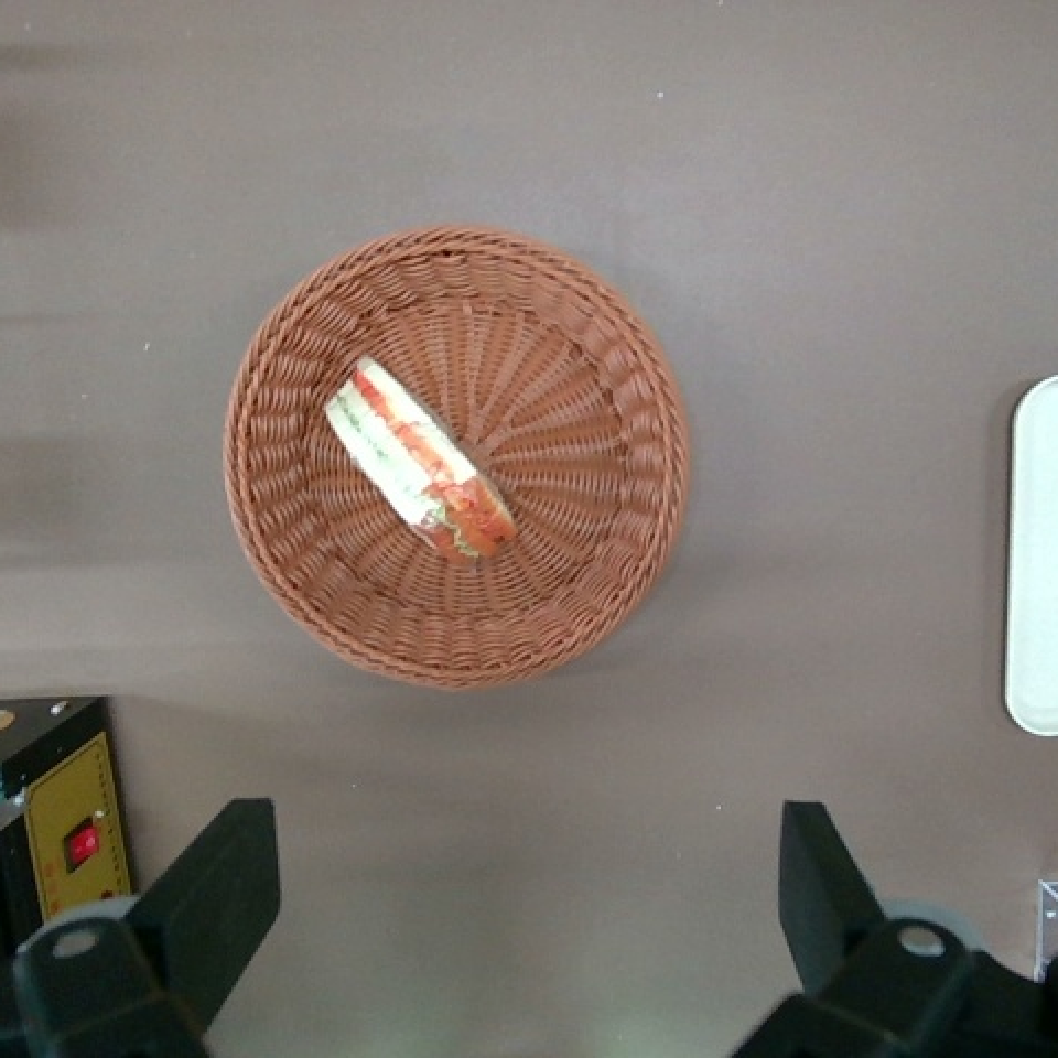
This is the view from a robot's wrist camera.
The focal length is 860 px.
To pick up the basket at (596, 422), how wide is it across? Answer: About 12 in across.
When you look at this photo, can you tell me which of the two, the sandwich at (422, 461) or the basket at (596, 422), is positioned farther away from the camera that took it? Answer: The basket, it's more distant.
